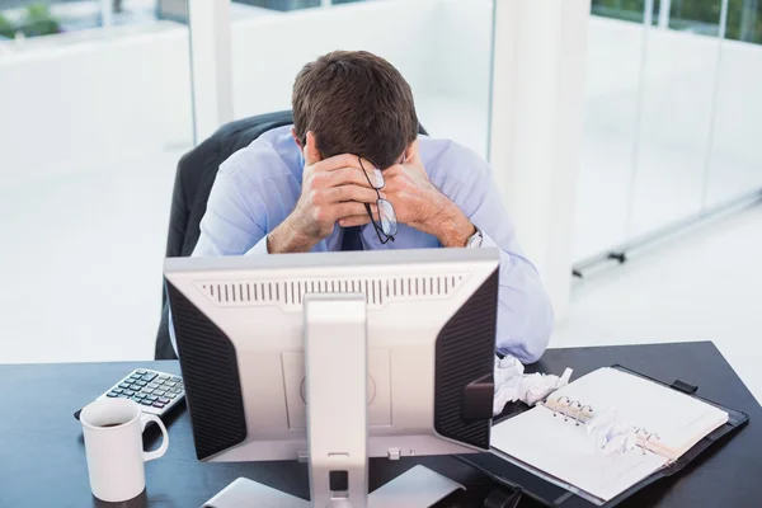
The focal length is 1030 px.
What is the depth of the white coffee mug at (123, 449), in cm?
140.9
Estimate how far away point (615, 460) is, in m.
1.530
